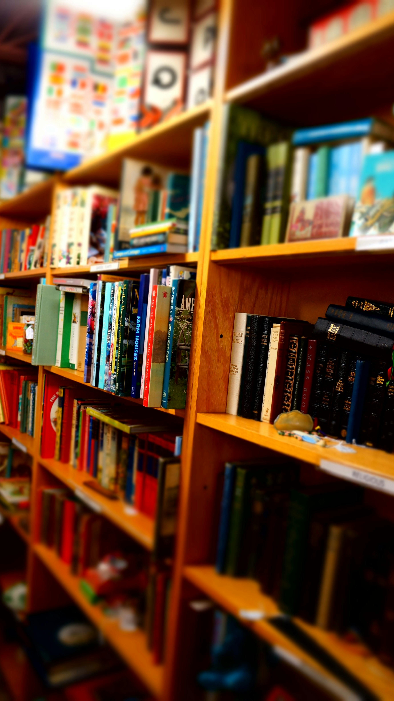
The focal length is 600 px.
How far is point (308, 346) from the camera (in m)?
1.170
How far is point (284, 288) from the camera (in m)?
1.383
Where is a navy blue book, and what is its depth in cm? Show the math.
Pixel: (139, 335)
Edges: (134, 395), (145, 273)
Apparent span = √((145 - 134)² + (395 - 273)²) = 122 px
Physical span ≈ 27.7 cm
Depth = focal length × physical span / apparent span = 600 × 27.7 / 122 = 136.2 cm
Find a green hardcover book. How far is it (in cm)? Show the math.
Pixel: (228, 153)
Edges: (211, 247), (252, 109)
Apparent span = √((252 - 211)² + (247 - 109)²) = 144 px
Physical span ≈ 29.1 cm
Depth = focal length × physical span / apparent span = 600 × 29.1 / 144 = 121.2 cm
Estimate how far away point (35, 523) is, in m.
2.024
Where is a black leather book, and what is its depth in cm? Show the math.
Pixel: (352, 338)
Edges: (314, 327), (391, 348)
Apparent span = √((391 - 314)² + (348 - 327)²) = 80 px
Physical span ≈ 14.7 cm
Depth = focal length × physical span / apparent span = 600 × 14.7 / 80 = 110.2 cm
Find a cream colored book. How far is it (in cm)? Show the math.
Pixel: (235, 362)
Edges: (233, 415), (240, 311)
Apparent span = √((240 - 233)² + (415 - 311)²) = 104 px
Physical span ≈ 22.2 cm
Depth = focal length × physical span / apparent span = 600 × 22.2 / 104 = 128.1 cm
